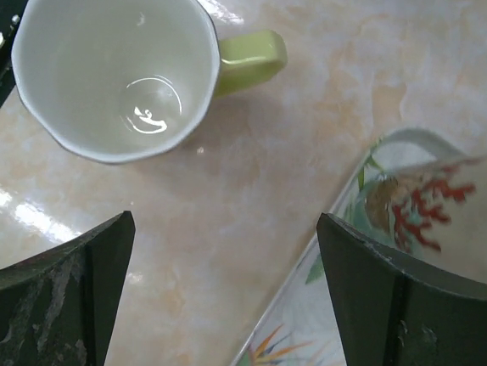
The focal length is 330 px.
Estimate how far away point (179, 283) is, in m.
0.252
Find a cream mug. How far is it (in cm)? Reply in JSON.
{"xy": [86, 42], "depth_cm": 14.8}
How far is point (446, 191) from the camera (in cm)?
16.0
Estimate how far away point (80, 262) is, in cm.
9.6
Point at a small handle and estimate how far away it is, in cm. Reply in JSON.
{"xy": [254, 57], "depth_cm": 14.9}
